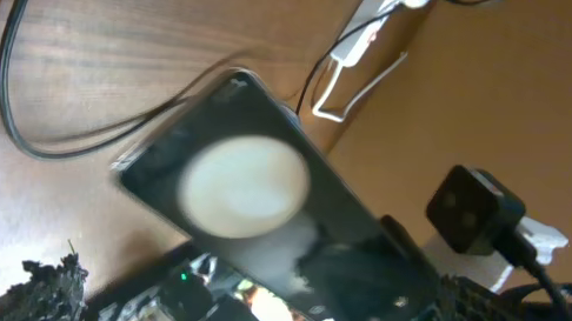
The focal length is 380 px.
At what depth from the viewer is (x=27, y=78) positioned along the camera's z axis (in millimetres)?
194

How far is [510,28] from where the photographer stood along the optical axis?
30.19 inches

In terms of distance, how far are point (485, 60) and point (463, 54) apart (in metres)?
0.045

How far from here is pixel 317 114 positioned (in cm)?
65.5

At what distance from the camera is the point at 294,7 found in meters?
0.363

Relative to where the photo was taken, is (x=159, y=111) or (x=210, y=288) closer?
(x=159, y=111)

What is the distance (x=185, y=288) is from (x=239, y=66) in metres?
0.340

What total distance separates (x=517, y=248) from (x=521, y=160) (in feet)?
2.156

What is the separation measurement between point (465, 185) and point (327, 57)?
1.044ft

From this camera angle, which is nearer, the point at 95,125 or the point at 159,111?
the point at 95,125

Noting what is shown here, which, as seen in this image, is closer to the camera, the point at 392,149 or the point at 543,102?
the point at 543,102

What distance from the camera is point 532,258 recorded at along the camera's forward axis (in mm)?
211

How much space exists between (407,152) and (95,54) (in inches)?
30.34

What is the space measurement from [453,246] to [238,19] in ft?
0.751

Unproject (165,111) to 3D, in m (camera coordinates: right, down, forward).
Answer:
(-0.100, -0.041, 0.310)

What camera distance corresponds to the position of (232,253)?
189 millimetres

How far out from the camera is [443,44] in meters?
0.827

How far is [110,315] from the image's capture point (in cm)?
44.5

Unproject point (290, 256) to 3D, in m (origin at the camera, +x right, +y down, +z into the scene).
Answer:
(0.002, 0.050, 0.199)

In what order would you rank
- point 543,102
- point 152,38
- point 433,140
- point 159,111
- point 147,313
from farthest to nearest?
point 433,140 > point 543,102 > point 147,313 > point 159,111 > point 152,38

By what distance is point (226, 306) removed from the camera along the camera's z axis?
1.739ft

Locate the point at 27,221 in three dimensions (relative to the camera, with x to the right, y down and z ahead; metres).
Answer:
(-0.187, 0.044, 0.266)

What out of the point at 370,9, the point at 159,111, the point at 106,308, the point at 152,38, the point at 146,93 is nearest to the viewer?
the point at 152,38
